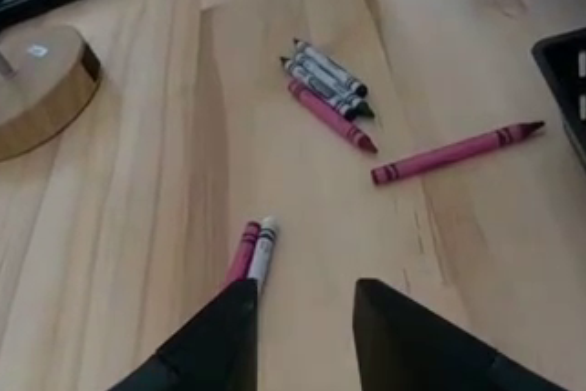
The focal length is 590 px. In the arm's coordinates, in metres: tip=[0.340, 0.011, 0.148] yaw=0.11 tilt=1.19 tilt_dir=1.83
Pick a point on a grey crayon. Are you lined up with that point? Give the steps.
Grey crayon: at (303, 48)
Where the gripper would land if lowered straight down: below the image
Offset right in the image ≈ -0.022 m
Offset up in the image ≈ 0.313 m
Image right, in the arm's axes = (cos(yaw), sin(yaw)) = (cos(0.11), sin(0.11)) = (0.994, 0.110)
Image up, in the arm's axes = (-sin(yaw), cos(yaw)) = (-0.110, 0.994)
Move = offset right * image right + offset up * image up = -0.022 * (0.994, 0.110) + 0.313 * (-0.110, 0.994) = (-0.056, 0.309) m
Goal = tip + move = (0.340, 0.011) + (-0.056, 0.309) = (0.284, 0.320) m
Distance to move = sqrt((-0.056)^2 + 0.309^2) = 0.314 m
Lined up (within 0.02 m)? 0.314 >= 0.02, so no
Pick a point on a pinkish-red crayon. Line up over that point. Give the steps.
Pinkish-red crayon: at (243, 254)
Where the gripper would land if lowered straight down: below the image
Offset right in the image ≈ -0.069 m
Offset up in the image ≈ 0.146 m
Image right, in the arm's axes = (cos(yaw), sin(yaw)) = (cos(0.11), sin(0.11)) = (0.994, 0.110)
Image up, in the arm's axes = (-sin(yaw), cos(yaw)) = (-0.110, 0.994)
Move = offset right * image right + offset up * image up = -0.069 * (0.994, 0.110) + 0.146 * (-0.110, 0.994) = (-0.085, 0.138) m
Goal = tip + move = (0.340, 0.011) + (-0.085, 0.138) = (0.255, 0.149) m
Distance to move = sqrt((-0.085)^2 + 0.138^2) = 0.162 m
Lined up to begin with (within 0.02 m)? 0.162 >= 0.02, so no
